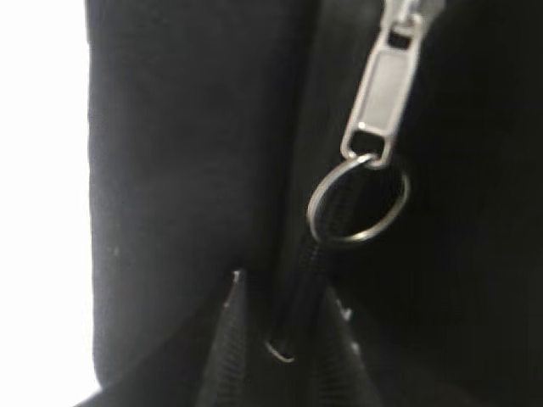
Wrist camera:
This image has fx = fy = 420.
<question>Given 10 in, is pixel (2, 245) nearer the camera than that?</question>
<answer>yes</answer>
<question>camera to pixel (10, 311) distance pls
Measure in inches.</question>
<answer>6.1 in</answer>
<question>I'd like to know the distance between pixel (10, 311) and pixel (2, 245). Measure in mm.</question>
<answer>33 mm</answer>
